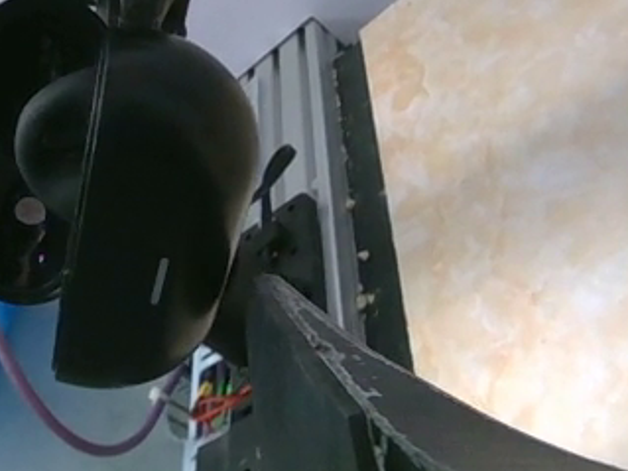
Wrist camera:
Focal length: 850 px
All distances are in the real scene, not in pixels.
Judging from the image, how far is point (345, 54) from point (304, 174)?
roughly 13.6 cm
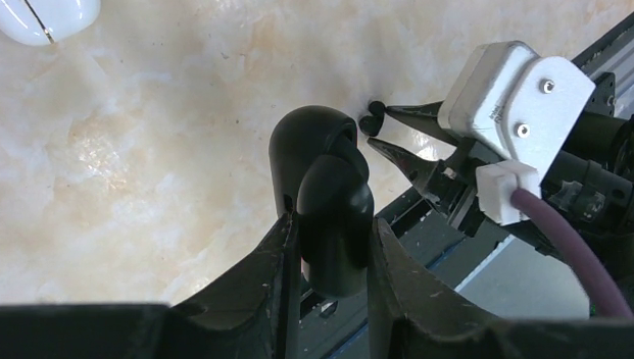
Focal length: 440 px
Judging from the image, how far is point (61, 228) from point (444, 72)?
roughly 30.0 cm
